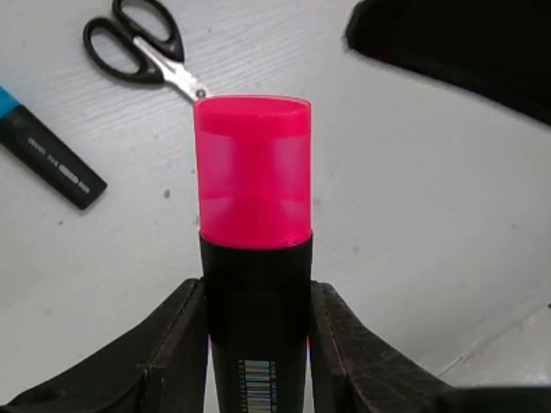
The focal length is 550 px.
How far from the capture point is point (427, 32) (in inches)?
4.42

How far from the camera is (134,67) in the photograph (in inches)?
14.98

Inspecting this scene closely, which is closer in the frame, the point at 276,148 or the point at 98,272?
the point at 276,148

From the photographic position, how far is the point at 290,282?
12.7cm

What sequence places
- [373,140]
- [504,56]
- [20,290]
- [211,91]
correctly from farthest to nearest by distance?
[373,140] → [211,91] → [20,290] → [504,56]

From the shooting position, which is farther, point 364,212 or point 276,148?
point 364,212

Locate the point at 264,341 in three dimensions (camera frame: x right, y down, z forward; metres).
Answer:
(-0.003, 0.032, 0.130)

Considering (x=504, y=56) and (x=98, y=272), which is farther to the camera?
(x=98, y=272)

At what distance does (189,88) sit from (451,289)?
0.251 m

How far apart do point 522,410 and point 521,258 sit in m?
0.461

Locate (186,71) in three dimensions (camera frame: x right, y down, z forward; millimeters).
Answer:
(-63, -95, 391)

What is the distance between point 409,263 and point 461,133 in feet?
0.400

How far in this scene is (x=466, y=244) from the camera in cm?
43.8

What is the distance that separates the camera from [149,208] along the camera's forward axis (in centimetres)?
36.7

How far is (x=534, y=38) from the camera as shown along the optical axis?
0.356 feet

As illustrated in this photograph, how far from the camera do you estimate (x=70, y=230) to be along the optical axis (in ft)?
1.146

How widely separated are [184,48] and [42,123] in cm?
11.2

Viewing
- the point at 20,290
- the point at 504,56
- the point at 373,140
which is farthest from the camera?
the point at 373,140

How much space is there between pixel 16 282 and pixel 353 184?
242mm

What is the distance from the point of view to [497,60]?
113 millimetres

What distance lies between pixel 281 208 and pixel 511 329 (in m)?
0.381

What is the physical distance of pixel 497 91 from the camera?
0.116 metres

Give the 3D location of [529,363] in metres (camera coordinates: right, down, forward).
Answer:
(0.206, 0.127, 0.432)
